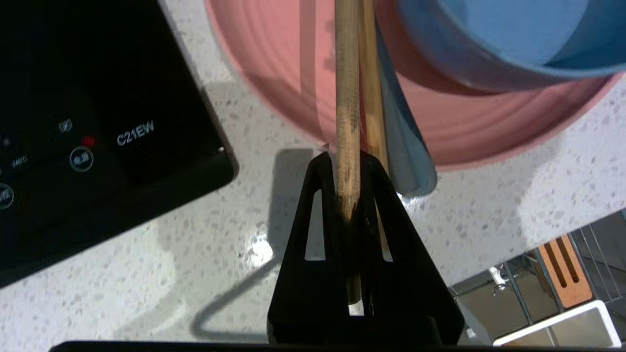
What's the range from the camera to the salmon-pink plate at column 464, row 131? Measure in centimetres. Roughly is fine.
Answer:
15
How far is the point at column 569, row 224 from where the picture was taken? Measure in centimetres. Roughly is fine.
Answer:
16
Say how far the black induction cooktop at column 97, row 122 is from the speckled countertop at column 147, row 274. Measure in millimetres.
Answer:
84
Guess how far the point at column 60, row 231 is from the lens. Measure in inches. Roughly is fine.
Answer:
7
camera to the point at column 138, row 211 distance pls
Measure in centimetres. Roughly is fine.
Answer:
16
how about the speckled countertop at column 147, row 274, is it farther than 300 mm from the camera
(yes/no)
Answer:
no
